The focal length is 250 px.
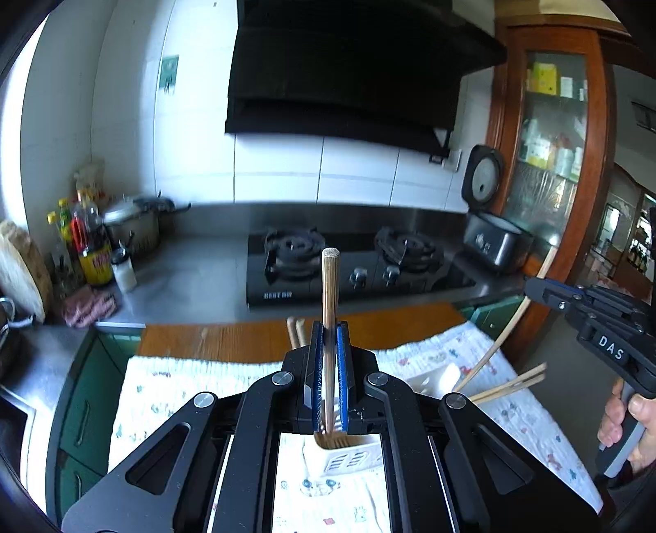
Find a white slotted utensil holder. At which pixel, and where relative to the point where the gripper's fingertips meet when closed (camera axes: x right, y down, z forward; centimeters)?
(349,457), offset (1.9, 16.7, 7.7)

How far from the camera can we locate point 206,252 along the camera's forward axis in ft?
2.54

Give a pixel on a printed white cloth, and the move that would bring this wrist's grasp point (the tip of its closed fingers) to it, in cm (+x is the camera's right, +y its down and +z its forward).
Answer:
(185,390), offset (-24.7, 17.7, 20.7)

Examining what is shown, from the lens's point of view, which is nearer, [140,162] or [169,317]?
[169,317]

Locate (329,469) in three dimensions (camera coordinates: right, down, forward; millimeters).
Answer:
(-1, 246, 231)

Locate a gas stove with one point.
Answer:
[353,263]

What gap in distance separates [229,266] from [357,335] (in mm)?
435

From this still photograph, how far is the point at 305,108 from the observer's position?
0.74 meters

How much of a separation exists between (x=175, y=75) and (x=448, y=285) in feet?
3.98

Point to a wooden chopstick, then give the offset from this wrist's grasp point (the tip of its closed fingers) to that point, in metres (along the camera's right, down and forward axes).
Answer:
[329,295], offset (0.000, -0.021, -0.020)

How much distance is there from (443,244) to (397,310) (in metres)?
0.60

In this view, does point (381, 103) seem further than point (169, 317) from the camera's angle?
Yes

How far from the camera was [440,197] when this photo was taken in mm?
1126

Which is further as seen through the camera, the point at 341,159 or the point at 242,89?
the point at 341,159

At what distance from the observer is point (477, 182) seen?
36.88 inches

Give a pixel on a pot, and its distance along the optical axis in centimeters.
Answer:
(131, 222), 60.6 centimeters

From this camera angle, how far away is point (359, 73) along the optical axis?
2.228ft

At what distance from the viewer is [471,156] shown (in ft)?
2.86

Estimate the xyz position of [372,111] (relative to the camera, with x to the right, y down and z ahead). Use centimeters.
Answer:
(14.8, -54.6, 77.5)

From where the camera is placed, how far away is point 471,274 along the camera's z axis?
853 millimetres

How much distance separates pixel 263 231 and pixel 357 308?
523 millimetres

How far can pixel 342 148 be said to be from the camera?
0.90m

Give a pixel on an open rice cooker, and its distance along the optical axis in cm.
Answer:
(496, 242), 83.4 cm
